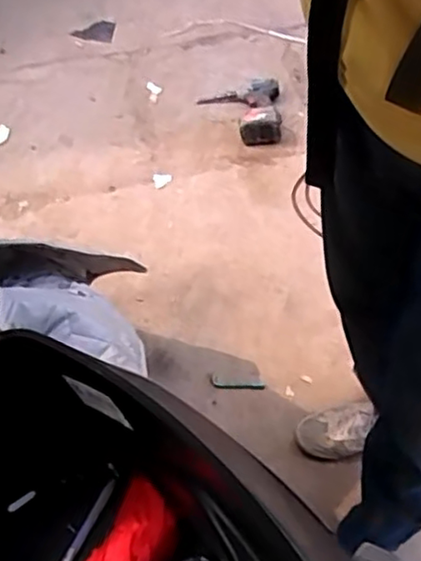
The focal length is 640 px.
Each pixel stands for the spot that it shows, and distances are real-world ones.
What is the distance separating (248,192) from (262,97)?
1.085 ft

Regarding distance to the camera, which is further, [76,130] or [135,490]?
[76,130]

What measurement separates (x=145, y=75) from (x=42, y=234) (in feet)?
2.110

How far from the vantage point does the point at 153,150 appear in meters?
1.792

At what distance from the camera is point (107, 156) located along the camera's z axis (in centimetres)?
178.3

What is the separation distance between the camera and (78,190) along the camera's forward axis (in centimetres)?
171.6

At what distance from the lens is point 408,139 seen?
0.515m

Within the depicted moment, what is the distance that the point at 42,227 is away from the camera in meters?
1.638

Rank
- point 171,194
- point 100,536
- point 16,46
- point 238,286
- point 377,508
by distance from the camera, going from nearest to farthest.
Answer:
point 100,536 < point 377,508 < point 238,286 < point 171,194 < point 16,46

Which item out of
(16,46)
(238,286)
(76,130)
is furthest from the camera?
(16,46)

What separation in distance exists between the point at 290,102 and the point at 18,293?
1214 millimetres

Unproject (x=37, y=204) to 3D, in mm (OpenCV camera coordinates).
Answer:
(-423, -186, 1683)

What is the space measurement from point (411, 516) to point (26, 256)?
0.783m

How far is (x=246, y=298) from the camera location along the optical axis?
1453 mm

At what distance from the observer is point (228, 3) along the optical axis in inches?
85.94

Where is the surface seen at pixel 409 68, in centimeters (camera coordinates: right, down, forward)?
(14.2, -15.1, 44.6)

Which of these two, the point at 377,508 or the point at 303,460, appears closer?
the point at 377,508

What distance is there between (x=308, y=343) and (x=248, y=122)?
704 mm

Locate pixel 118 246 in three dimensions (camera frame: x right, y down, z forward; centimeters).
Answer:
(-21.0, -7.9, 156.0)

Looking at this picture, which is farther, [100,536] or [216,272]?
[216,272]

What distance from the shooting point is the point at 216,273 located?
4.896ft

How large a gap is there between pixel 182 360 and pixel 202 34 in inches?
46.46

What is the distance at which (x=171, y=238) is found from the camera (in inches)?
61.59
